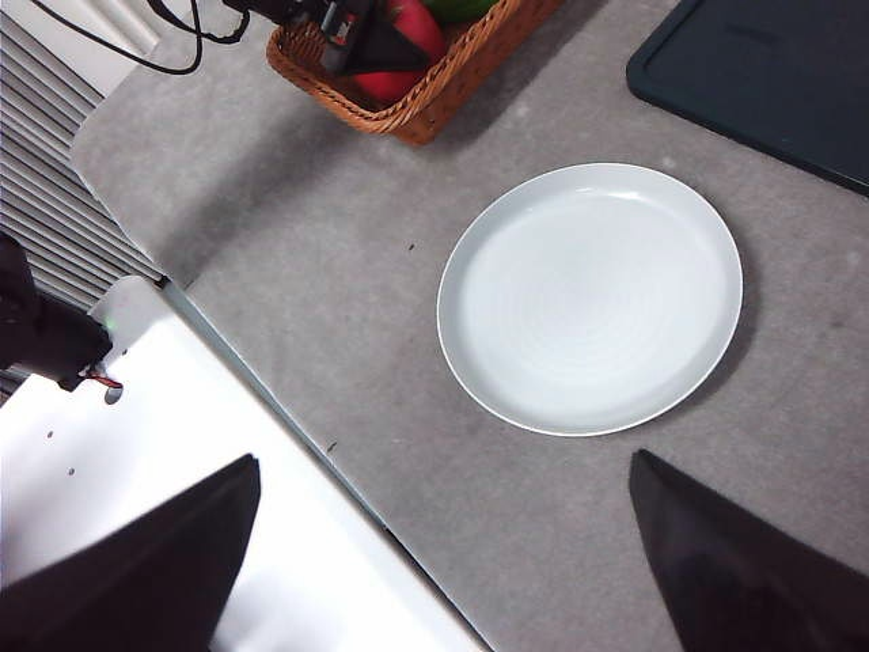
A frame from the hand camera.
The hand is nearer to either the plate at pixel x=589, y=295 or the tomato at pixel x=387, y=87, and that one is the plate.
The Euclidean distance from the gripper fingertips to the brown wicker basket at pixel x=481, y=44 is 38.8 cm.
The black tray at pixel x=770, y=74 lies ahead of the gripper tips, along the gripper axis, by 32.9 cm.
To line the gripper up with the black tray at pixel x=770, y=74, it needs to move 21.2 cm to the right.
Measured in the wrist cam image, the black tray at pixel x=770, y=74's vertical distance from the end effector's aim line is 7.9 cm up.
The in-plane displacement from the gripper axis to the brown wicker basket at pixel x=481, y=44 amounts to 2.5 cm to the right and 10.0 cm up.
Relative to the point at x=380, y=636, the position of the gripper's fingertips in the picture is higher.
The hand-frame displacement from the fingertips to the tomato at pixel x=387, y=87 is 4.4 cm to the left, 7.1 cm up and 40.2 cm forward.
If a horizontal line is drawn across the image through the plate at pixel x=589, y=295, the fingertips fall below it.
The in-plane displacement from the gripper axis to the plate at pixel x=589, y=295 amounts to 9.2 cm to the right and 5.2 cm down.
